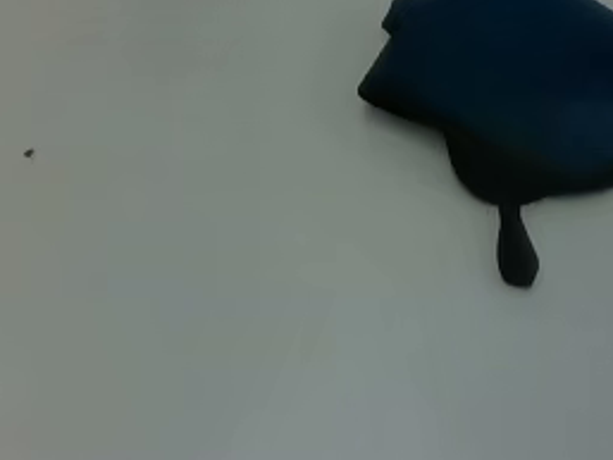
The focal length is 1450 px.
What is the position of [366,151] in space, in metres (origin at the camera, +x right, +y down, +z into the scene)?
(0.024, -0.032, 0.588)

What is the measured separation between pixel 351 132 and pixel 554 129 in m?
0.082

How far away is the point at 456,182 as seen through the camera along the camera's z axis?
0.576m

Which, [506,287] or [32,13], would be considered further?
[32,13]

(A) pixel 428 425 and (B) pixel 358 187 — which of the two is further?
(B) pixel 358 187

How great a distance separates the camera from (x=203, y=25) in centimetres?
63.2

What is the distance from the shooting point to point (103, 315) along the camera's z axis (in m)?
0.555

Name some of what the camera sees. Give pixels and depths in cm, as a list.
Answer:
- rag (549,82): 58.6 cm

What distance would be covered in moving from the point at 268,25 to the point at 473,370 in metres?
0.189

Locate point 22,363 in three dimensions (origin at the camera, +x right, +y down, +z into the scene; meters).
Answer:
(-0.107, 0.050, 0.546)

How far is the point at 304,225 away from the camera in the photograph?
1.873 ft

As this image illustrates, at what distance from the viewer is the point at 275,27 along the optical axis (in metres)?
0.628

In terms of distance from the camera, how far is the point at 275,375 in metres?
0.535

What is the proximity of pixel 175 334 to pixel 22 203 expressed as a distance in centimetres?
9.1

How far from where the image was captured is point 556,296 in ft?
1.787

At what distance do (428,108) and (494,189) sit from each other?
42mm

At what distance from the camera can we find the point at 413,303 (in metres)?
0.547
